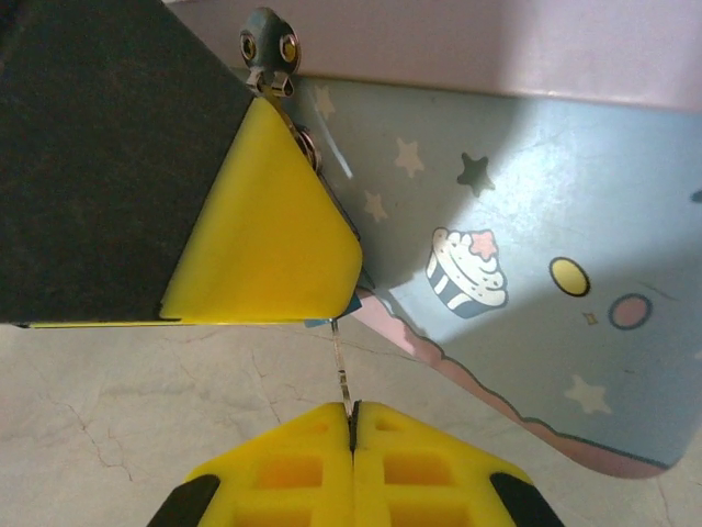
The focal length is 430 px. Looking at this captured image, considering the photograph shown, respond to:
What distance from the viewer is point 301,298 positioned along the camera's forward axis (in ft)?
0.24

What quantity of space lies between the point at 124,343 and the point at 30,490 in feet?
0.27

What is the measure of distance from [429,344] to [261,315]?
0.04m

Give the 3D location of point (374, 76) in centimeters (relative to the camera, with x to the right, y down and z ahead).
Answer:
(0.4, -3.0, 6.7)

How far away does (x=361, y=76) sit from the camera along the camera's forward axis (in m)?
0.07

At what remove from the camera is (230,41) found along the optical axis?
0.302 ft

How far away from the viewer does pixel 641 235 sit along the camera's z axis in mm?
51

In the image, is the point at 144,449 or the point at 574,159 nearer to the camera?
the point at 574,159

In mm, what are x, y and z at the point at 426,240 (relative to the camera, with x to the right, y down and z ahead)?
(14, -4, 78)

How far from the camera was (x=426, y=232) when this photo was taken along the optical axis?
7.7 centimetres

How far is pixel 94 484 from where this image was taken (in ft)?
0.67

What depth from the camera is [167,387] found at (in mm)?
218

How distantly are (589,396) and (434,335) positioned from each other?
2.9 centimetres

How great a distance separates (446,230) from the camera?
7.3 centimetres

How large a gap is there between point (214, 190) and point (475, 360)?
0.06 metres

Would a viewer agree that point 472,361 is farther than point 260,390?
No

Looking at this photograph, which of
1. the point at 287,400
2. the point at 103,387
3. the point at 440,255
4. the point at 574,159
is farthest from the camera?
the point at 103,387
